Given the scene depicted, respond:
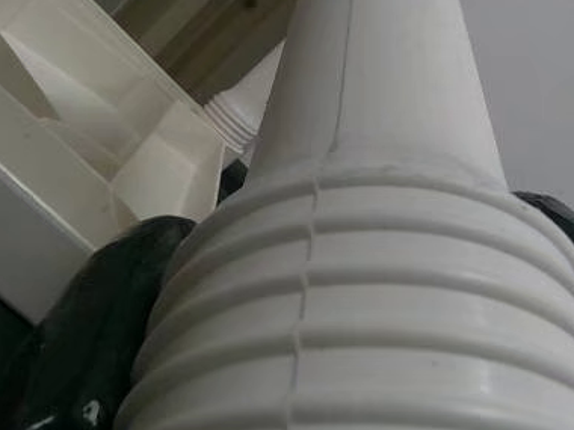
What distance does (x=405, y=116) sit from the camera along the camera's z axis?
0.236ft

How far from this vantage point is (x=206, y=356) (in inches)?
2.36

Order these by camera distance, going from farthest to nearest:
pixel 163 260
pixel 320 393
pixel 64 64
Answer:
pixel 64 64
pixel 163 260
pixel 320 393

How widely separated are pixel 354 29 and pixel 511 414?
0.06m

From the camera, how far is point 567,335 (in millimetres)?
60

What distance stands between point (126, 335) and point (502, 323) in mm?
39

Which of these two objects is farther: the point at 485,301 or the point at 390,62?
the point at 390,62

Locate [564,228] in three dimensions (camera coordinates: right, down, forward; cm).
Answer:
(3.5, 0.2, 7.7)

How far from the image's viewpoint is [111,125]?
0.37 m

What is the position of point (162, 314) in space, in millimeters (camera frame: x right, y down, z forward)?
(-13, 11, 67)

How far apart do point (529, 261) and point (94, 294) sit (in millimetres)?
48

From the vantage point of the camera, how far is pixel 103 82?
1.319 feet

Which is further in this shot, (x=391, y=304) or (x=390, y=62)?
(x=390, y=62)

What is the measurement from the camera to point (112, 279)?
7.3cm

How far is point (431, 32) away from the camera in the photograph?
0.09 meters

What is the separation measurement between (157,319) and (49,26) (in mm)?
368

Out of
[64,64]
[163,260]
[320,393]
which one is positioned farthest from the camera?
[64,64]

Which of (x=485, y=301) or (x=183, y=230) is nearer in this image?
(x=485, y=301)

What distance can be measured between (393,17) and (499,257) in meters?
0.05

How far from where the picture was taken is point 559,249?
0.07m

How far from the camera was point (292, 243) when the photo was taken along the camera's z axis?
61 mm

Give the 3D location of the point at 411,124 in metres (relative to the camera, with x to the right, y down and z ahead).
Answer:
(0.015, -0.011, 0.071)
